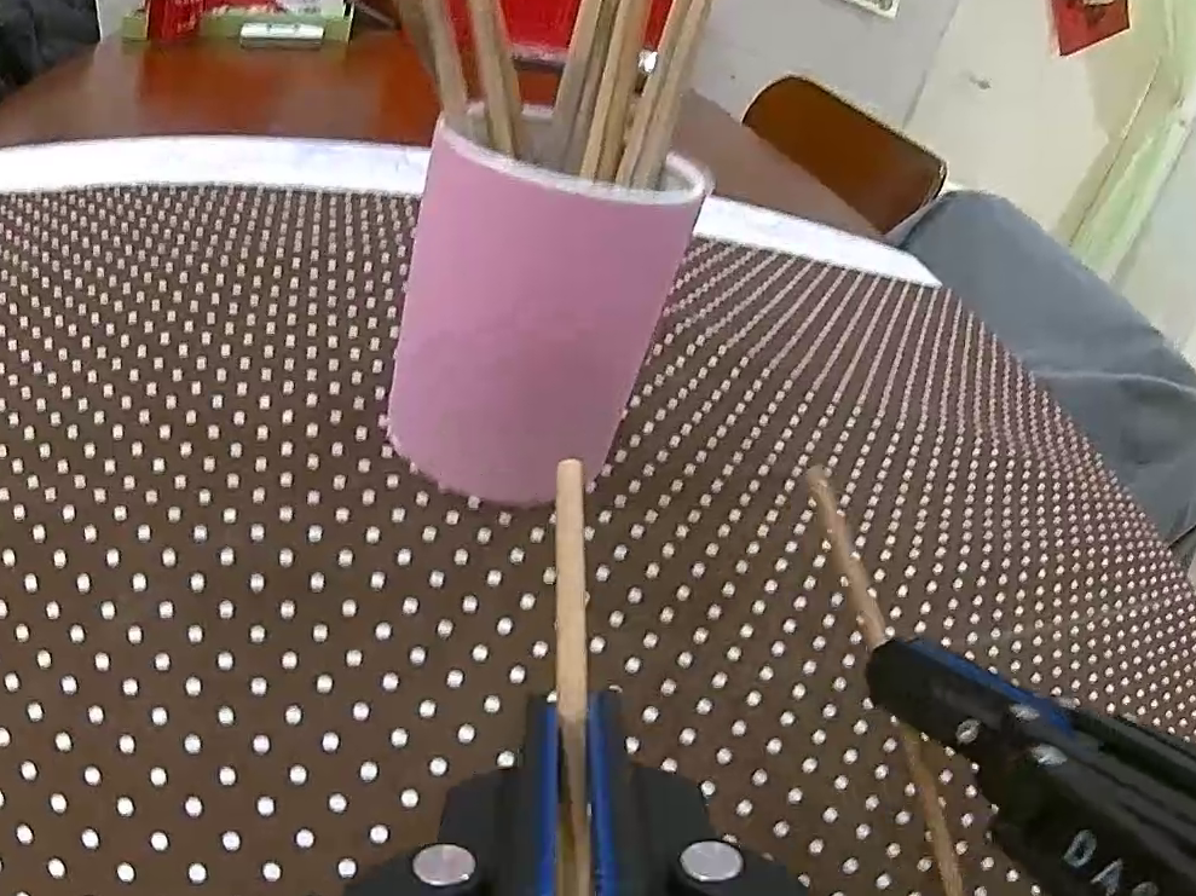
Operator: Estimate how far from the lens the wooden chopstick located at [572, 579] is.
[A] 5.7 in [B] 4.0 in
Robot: [A] 5.7 in
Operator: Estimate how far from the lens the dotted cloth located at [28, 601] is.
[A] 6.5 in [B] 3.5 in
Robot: [A] 6.5 in
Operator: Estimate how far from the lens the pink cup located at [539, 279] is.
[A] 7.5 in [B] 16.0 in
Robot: [A] 7.5 in
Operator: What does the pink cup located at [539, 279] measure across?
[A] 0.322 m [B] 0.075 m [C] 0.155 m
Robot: [B] 0.075 m
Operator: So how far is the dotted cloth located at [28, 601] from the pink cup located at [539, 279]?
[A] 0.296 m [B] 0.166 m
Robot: [B] 0.166 m
